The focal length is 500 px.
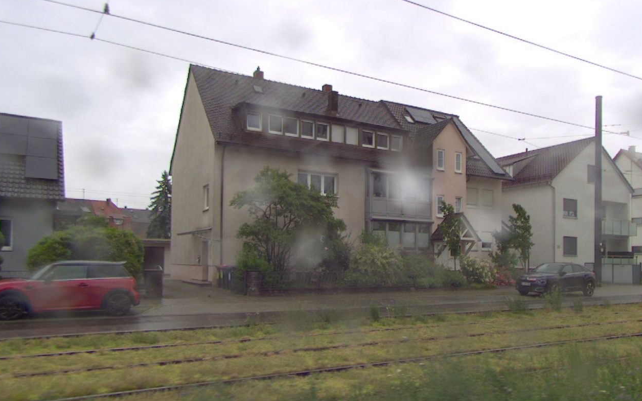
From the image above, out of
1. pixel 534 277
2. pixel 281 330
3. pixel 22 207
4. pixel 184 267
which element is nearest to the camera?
pixel 281 330

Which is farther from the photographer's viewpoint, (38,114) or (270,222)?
(38,114)

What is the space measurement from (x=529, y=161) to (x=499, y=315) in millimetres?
32813

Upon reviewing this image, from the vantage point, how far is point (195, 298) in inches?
657

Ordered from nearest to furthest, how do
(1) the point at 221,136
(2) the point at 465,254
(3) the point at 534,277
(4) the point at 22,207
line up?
(4) the point at 22,207 < (3) the point at 534,277 < (1) the point at 221,136 < (2) the point at 465,254

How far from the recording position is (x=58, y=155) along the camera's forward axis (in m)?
23.0

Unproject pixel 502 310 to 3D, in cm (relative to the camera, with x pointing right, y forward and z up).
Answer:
(511, 1382, -297)

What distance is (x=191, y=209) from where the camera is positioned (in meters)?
27.6

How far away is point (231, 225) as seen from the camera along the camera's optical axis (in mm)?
24938

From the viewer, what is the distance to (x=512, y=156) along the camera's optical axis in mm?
43280

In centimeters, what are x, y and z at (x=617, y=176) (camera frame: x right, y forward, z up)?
(2478, 4183, 190)

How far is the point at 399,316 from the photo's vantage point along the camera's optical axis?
11928mm

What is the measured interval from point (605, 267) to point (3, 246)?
35.8 meters

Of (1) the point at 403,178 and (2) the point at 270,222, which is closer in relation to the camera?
(2) the point at 270,222

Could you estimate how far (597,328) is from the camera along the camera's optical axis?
1054 cm

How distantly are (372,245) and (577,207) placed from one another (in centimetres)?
2282

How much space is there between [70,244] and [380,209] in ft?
53.0

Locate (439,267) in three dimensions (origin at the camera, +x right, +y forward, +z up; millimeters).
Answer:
(6264, 26300, -3438)

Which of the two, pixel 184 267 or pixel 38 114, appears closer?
pixel 38 114

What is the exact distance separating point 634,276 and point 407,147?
1788cm

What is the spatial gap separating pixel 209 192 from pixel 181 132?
7.39 meters

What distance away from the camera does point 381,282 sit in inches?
908

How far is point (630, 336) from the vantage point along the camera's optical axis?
9419mm
